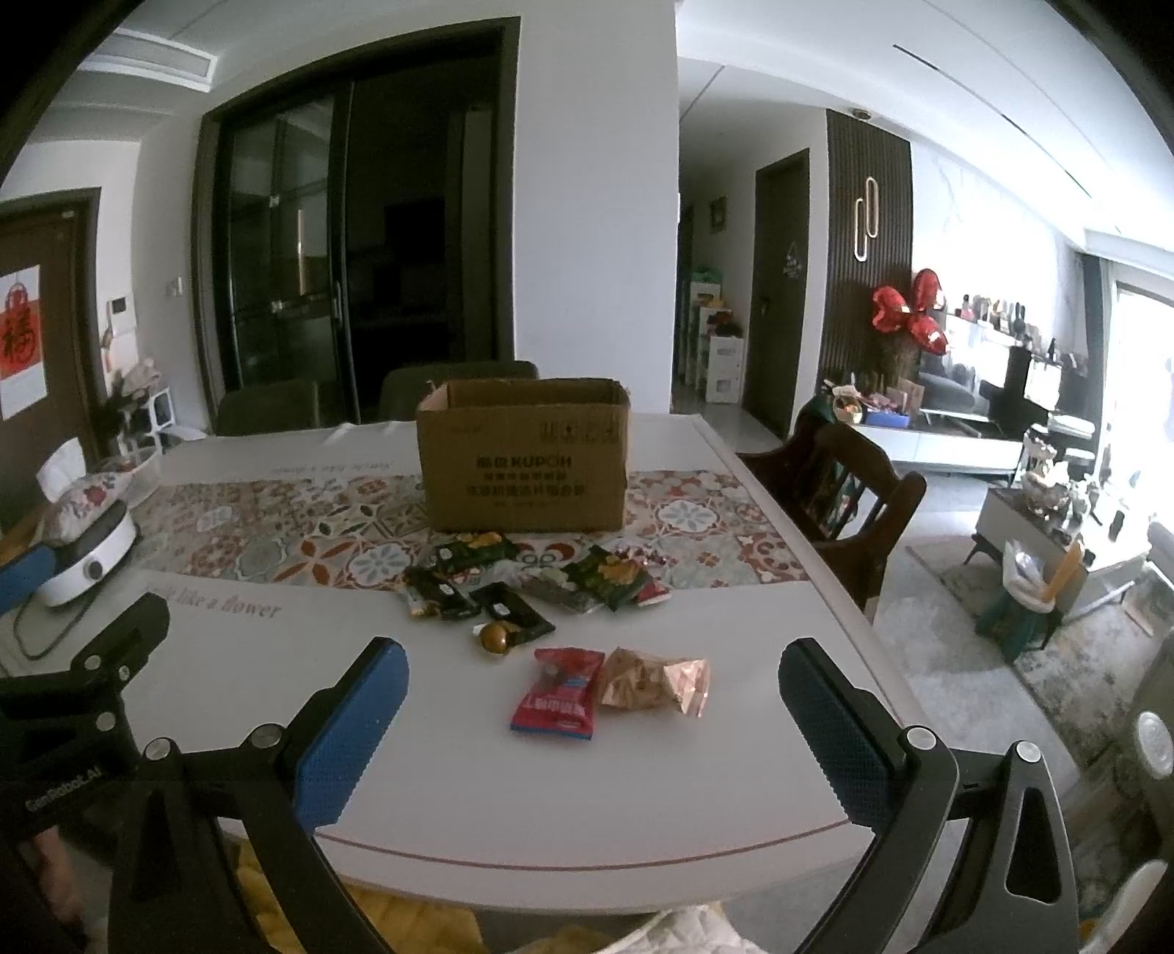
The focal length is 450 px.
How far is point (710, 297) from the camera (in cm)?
388.8
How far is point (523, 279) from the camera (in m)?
1.46
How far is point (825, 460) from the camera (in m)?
0.78
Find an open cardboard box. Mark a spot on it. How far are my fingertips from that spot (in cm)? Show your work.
Where the fingertips would meet: at (597, 630), depth ≈ 12.9 cm
Open cardboard box: at (525, 461), depth ≈ 47.7 cm
Forward = object depth - fingertip depth = 47.7 - 12.9 = 34.8 cm
Right of the fingertips ≈ -7.4 cm
Down from the fingertips ≈ -8.3 cm
Total distance = √(forward² + right² + down²) = √(34.8² + (-7.4)² + (-8.3)²) = 36.5 cm
